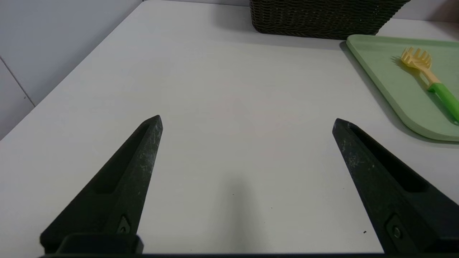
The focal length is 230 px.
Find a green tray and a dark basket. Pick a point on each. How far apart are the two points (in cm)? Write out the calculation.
Green tray: at (423, 113), depth ≈ 28.6 cm
Dark basket: at (327, 19), depth ≈ 40.7 cm
Gap in the image plane ≈ 18.9 cm
Depth gap = 40.7 − 28.6 = 12.1 cm
Total distance = √(gap in the image plane² + depth gap²) = √(18.9² + 12.1²) = 22.4 cm
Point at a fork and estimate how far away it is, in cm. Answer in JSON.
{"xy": [416, 60], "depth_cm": 37.0}
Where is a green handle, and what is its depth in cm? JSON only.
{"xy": [437, 88], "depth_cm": 30.8}
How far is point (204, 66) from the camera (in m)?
0.34
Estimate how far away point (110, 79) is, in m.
0.31
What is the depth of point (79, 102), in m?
0.27
